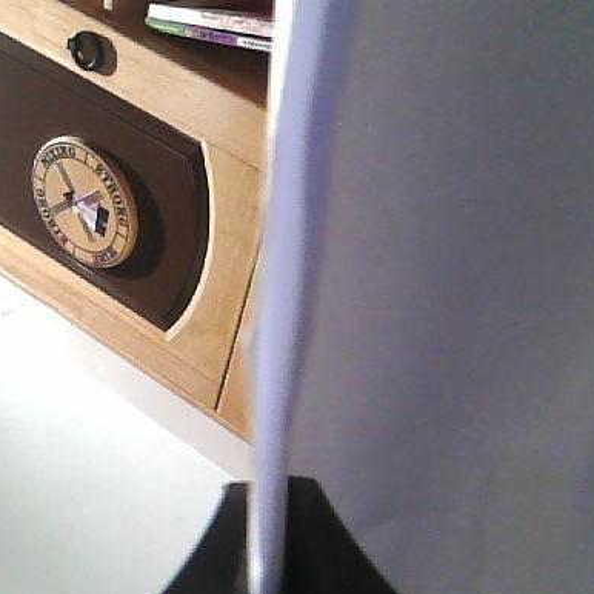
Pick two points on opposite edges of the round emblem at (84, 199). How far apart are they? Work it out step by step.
True size ≈ 15.7 cm
Edge pixels: (54, 138), (116, 263)
Apparent size = √((116 − 54)² + (263 − 138)²) = 140 px
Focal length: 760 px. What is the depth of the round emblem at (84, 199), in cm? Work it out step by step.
Depth = focal length × true size ÷ apparent size = 760 × 15.7 ÷ 140 = 85.2 cm
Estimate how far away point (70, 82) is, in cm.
82.7
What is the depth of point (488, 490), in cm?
22.7
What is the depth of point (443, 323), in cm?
22.2
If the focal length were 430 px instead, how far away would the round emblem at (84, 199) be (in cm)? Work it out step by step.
Depth = focal length × true size ÷ apparent size = 430 × 15.7 ÷ 140 = 48.2 cm
